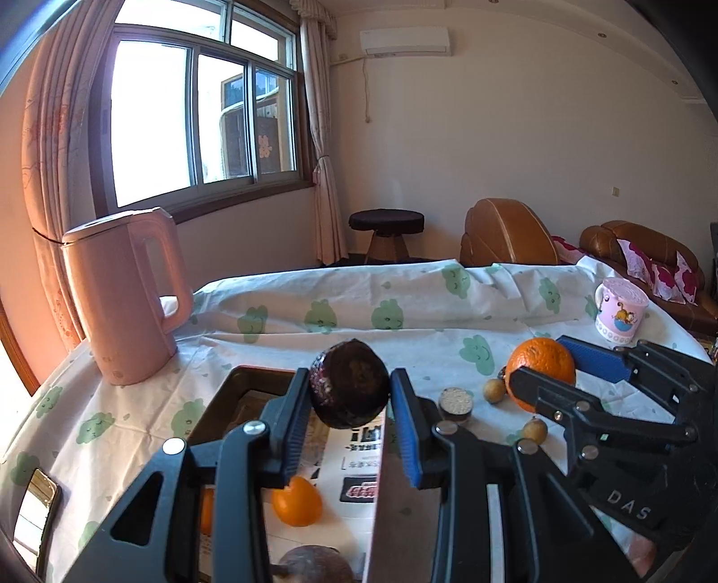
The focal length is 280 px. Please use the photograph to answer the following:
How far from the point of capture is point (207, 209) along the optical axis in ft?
3.880

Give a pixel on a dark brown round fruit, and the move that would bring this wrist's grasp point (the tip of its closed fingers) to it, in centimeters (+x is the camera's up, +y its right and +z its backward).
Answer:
(350, 388), offset (0.2, 0.0, 2.5)

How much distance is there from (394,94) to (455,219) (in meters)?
1.285

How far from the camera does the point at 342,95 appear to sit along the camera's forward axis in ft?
6.528

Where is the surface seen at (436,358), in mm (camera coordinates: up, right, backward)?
(-62, 103, -317)

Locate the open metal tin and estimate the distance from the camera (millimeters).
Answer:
(242, 381), 255 millimeters

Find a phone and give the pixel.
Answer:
[36, 502]

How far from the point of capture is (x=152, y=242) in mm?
910

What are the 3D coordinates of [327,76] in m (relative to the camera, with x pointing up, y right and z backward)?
(2.010, -0.205, -1.752)

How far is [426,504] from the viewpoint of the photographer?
0.534 feet

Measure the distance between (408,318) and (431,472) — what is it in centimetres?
31.5

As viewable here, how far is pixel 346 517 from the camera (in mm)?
157

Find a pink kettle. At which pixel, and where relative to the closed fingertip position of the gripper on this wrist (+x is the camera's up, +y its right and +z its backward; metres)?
[121,296], offset (0.047, -0.283, -0.120)

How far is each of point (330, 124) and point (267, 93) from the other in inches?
24.51

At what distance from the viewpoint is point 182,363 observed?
317 mm

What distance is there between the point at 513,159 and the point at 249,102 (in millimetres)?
2142

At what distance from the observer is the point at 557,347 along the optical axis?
0.406 ft

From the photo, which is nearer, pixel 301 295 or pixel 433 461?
pixel 433 461

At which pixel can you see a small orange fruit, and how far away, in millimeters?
[297, 500], 146 millimeters

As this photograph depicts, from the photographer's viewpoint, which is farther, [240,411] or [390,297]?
[390,297]

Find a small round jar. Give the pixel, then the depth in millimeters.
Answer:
[456,404], 219 millimeters

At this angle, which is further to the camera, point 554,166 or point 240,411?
point 554,166

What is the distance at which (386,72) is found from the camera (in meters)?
1.780
